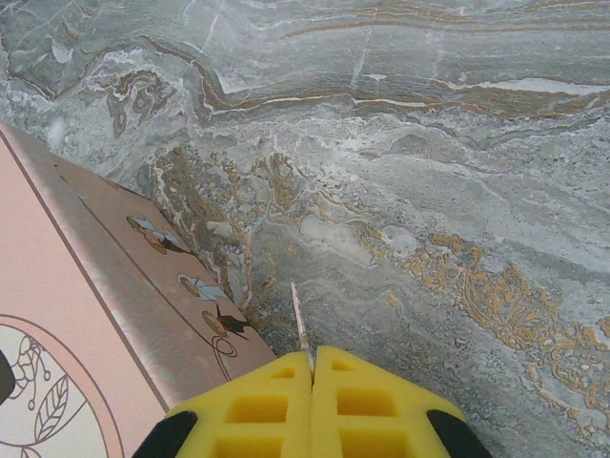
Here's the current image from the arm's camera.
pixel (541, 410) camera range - 5.4 inches
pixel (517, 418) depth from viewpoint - 5.5 inches
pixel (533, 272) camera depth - 5.9 inches
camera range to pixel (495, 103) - 6.7 inches
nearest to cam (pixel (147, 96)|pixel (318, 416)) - pixel (318, 416)
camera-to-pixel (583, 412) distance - 5.2 inches
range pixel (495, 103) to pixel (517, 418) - 5.3 inches
